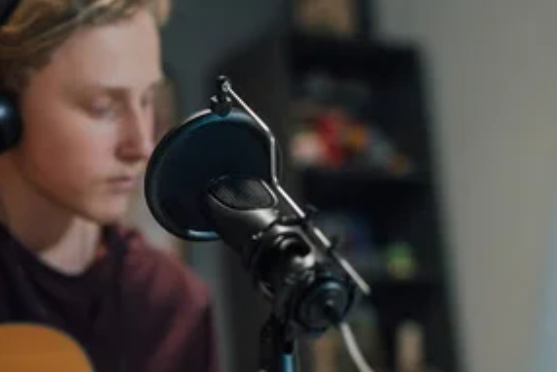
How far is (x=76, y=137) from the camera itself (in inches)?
49.1

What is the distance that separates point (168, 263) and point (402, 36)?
6.08 ft

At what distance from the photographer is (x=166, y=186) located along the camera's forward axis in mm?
716

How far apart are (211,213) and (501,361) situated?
2.10 metres

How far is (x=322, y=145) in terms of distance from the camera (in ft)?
9.10

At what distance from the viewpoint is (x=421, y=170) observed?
9.49 feet

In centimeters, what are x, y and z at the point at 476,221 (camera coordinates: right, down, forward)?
(54, 10, 279)

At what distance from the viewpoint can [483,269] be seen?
108 inches

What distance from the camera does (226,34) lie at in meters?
3.01

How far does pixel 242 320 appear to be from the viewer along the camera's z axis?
2627 mm

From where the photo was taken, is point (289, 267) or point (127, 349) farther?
point (127, 349)

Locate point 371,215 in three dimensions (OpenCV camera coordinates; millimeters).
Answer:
(276, 90, 2998)

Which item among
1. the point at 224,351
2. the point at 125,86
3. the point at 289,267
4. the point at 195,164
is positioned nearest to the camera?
the point at 289,267

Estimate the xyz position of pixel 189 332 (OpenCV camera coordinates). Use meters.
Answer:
(-0.13, 0.21, 1.40)

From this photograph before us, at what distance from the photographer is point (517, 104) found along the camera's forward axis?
8.91 ft

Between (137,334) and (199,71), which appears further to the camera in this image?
(199,71)

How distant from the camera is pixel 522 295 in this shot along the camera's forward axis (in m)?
2.61

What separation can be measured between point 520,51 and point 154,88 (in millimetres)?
1652

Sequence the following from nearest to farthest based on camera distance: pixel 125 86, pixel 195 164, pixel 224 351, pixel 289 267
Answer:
pixel 289 267
pixel 195 164
pixel 125 86
pixel 224 351

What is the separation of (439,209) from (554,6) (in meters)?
0.62

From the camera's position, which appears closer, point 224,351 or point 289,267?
point 289,267

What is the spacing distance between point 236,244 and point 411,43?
245 cm

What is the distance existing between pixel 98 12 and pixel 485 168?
1.71 metres
